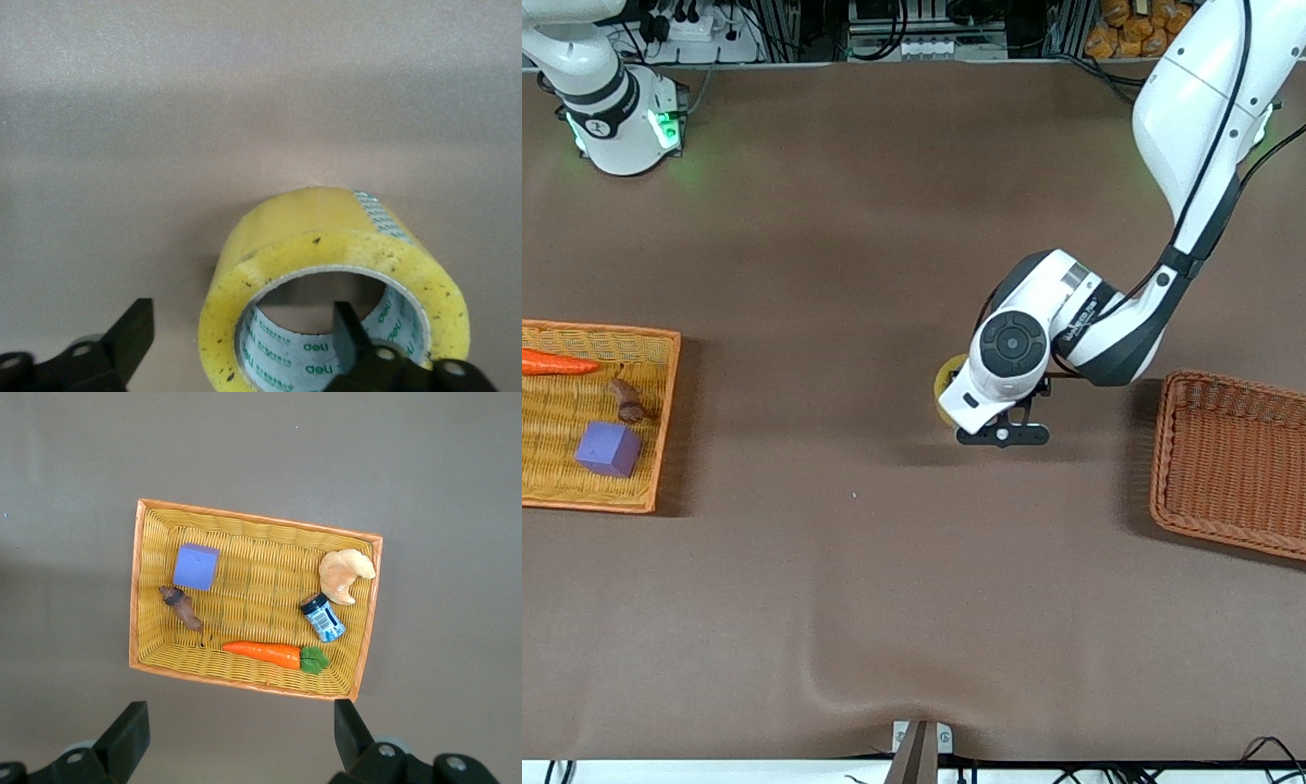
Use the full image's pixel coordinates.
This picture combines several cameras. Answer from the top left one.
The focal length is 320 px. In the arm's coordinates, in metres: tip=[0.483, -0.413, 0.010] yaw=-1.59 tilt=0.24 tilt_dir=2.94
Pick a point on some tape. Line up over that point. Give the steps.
Tape: at (335, 278)
Where the gripper would land: (243, 319)
Offset right in the image: about 0.050 m
Offset up in the image: about 0.015 m
Image right, in the arm's axes = (cos(yaw), sin(yaw)) = (cos(-1.59), sin(-1.59)) = (-0.019, -1.000)
Image up, in the arm's axes = (-sin(yaw), cos(yaw)) = (1.000, -0.019)
Move = offset right * image right + offset up * image up = 0.050 * (-0.019, -1.000) + 0.015 * (1.000, -0.019) = (0.014, -0.050) m
Target = tip + move = (0.483, -0.413) + (0.014, -0.050) = (0.497, -0.463) m
Distance to move = sqrt(0.014^2 + (-0.050)^2) = 0.052 m
Already lined up (within 0.02 m)? 0.052 >= 0.02, so no
